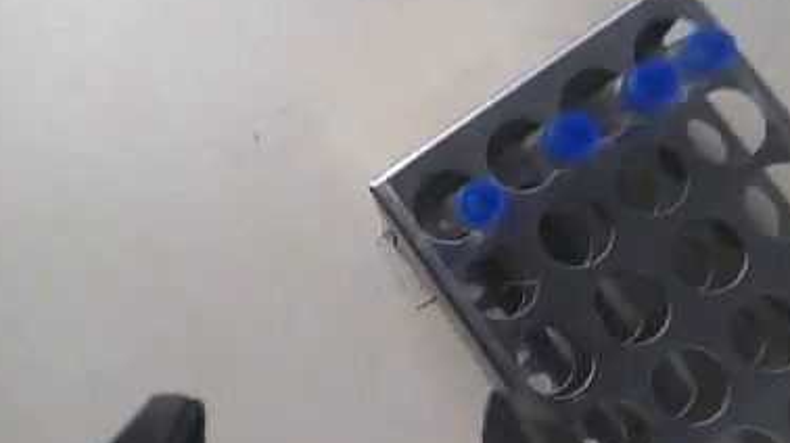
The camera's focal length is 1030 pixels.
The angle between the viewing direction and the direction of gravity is 7°.
